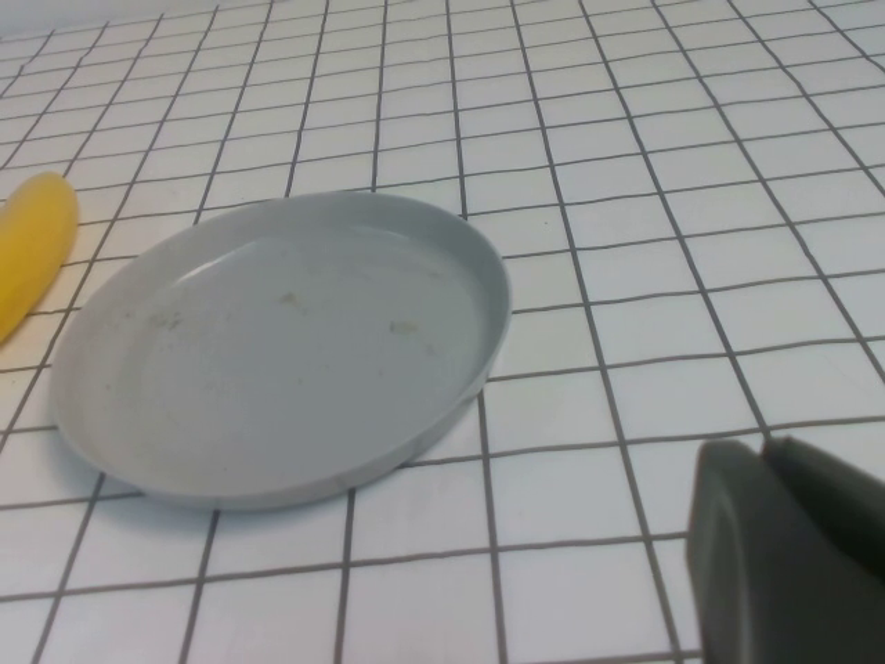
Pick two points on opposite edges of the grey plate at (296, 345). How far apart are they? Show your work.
True size ~ 18.7 cm
Edge pixels: (60, 427), (505, 279)
Size in pixels = sqrt((505 - 60)**2 + (427 - 279)**2) = 469 px
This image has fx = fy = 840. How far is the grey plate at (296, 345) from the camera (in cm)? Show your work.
Depth = focal length * true size / size in pixels = 840 * 18.7 / 469 = 33.5 cm
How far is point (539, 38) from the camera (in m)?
0.56
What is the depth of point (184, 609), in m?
0.27
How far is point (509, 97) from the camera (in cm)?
50.7
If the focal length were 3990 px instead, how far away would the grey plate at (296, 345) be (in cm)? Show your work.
Depth = focal length * true size / size in pixels = 3990 * 18.7 / 469 = 159.1 cm
